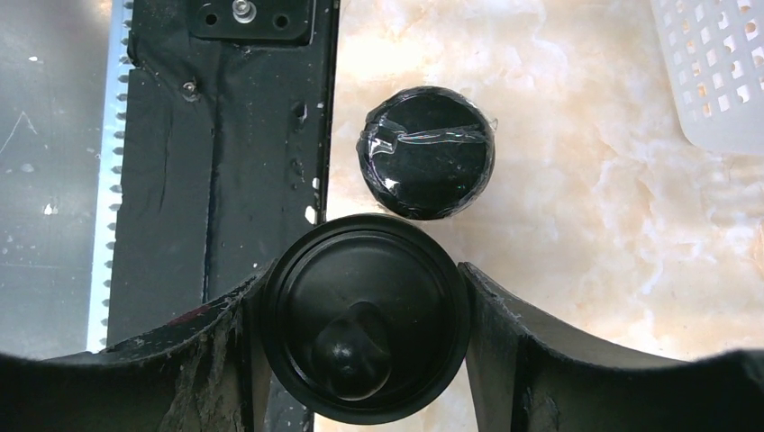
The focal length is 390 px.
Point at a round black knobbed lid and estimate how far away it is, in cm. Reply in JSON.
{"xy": [364, 308], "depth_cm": 10.5}
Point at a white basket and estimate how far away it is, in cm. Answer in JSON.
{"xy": [709, 29], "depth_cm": 16.6}
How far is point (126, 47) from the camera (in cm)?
22.3
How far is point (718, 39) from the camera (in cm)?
16.2
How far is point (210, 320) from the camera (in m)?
0.090
